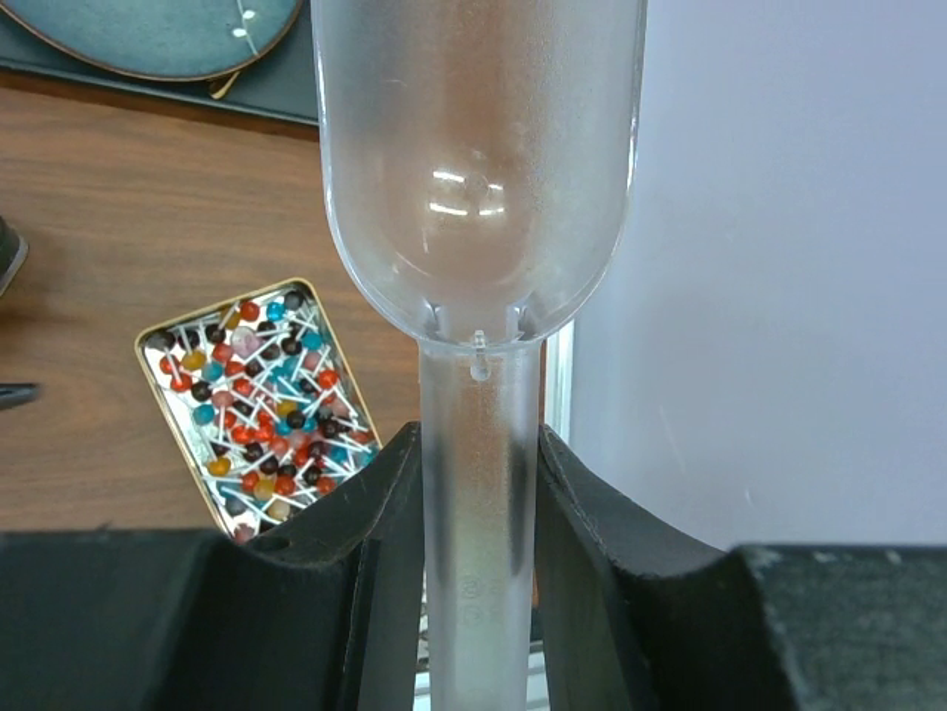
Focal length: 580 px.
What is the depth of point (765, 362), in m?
0.392
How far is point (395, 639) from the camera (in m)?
0.087
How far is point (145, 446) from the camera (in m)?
0.391
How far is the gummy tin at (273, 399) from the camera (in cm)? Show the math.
Real size ≈ 12.4 cm
Edge pixels: (178, 442), (347, 366)
Apparent size = √((347 − 178)² + (442 − 366)²) = 185 px
Distance = focal length × real size / apparent size = 580 × 12.4 / 185 = 38.9 cm
